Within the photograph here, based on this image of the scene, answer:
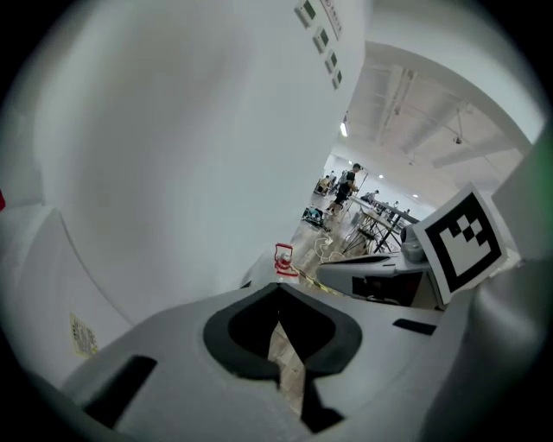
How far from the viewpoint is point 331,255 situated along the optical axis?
1.807m

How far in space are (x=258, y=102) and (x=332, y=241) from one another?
2.325 meters

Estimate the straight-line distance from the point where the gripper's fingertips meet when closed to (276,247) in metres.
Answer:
0.632

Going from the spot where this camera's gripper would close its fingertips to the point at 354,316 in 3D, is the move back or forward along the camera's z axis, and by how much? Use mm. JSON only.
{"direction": "back", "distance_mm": 55}

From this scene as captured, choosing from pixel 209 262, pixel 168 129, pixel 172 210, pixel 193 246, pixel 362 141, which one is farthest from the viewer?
pixel 362 141

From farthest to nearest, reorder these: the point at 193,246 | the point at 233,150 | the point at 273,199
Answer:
the point at 273,199, the point at 193,246, the point at 233,150

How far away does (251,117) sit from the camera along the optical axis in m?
0.280

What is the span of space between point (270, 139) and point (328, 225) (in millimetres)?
2789

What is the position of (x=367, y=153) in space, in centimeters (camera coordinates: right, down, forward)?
(340.5, -249.1, 391.4)

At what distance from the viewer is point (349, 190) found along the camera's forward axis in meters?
3.553

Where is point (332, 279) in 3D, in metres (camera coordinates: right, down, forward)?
(0.065, 0.067, 0.135)

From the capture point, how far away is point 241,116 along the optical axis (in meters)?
0.258

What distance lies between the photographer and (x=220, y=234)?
1.400 feet

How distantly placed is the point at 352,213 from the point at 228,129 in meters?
4.758

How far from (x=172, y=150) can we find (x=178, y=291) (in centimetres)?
45.1

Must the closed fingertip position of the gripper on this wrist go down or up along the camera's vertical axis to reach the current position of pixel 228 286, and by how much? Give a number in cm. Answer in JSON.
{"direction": "down", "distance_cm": 32.2}

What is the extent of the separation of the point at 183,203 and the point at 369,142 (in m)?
5.733

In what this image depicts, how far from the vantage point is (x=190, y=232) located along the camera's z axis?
0.319 m

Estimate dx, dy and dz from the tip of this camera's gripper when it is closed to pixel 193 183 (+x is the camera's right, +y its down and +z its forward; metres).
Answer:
(-0.192, -0.138, 0.152)

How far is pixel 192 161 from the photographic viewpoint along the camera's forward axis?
233 mm

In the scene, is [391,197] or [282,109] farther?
[391,197]

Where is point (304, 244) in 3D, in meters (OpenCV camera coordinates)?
(0.431, 0.359, 1.878)

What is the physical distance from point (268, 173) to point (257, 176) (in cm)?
5.3

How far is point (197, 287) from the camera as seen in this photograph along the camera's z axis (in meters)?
0.451

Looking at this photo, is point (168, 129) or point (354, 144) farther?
point (354, 144)

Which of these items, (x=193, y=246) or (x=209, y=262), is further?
(x=209, y=262)

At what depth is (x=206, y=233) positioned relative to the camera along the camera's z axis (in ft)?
1.208
